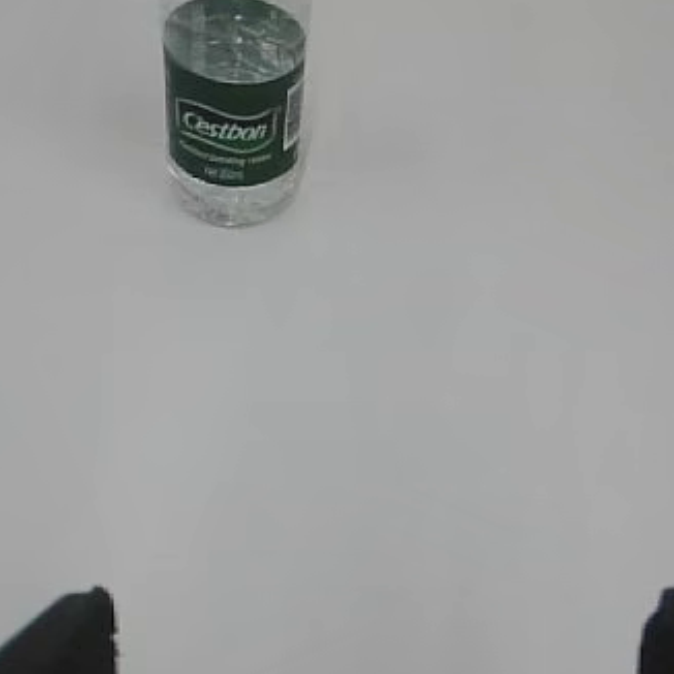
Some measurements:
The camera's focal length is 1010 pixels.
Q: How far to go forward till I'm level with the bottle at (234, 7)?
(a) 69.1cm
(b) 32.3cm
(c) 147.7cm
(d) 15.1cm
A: b
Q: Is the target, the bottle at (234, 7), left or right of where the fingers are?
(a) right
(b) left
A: b
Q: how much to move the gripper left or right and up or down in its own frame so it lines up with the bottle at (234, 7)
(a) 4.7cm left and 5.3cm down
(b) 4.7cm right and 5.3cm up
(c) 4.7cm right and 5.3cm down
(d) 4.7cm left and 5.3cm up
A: d
